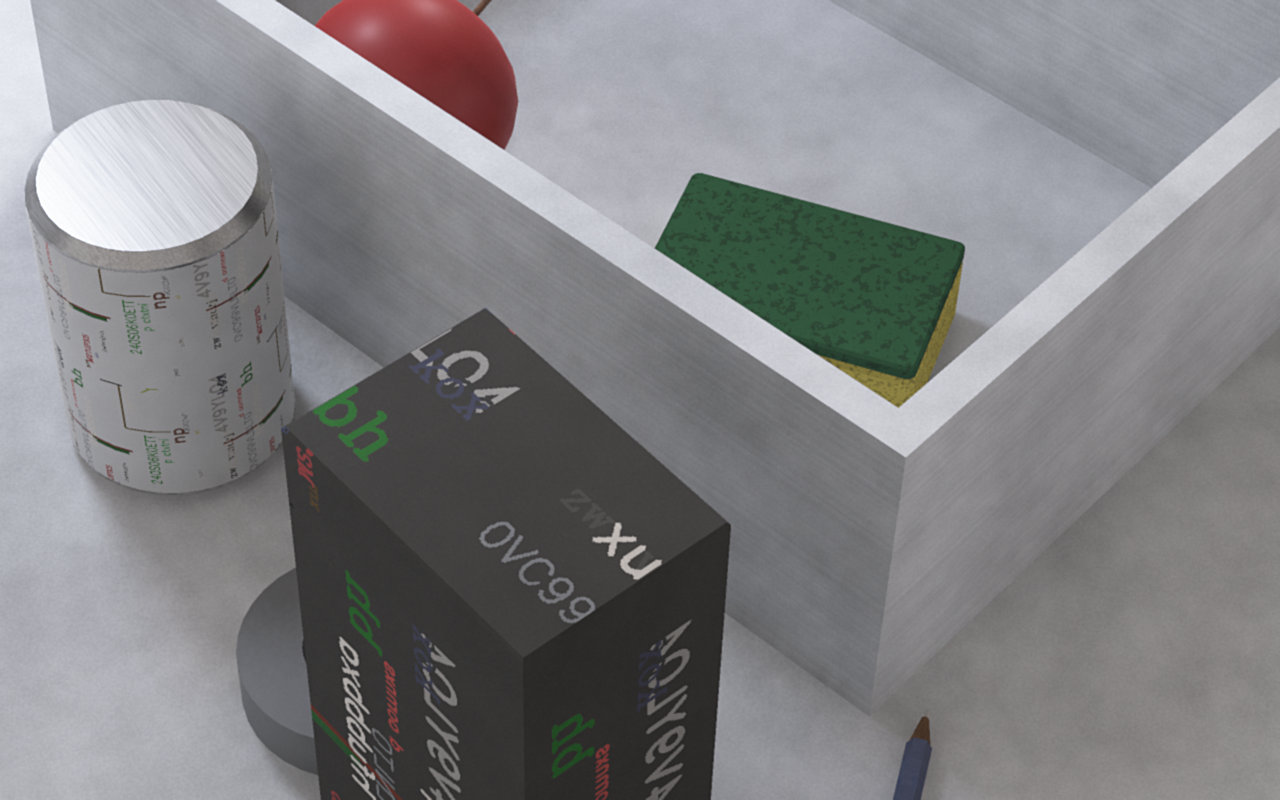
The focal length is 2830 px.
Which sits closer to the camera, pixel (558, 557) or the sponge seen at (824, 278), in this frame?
pixel (558, 557)
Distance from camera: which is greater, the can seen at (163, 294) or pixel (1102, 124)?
pixel (1102, 124)
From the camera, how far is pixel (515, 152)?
about 1018 millimetres
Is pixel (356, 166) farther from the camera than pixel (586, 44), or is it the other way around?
pixel (586, 44)
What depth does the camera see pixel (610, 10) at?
about 1072 millimetres
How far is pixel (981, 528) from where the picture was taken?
about 847 millimetres
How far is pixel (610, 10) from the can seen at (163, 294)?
about 291 millimetres
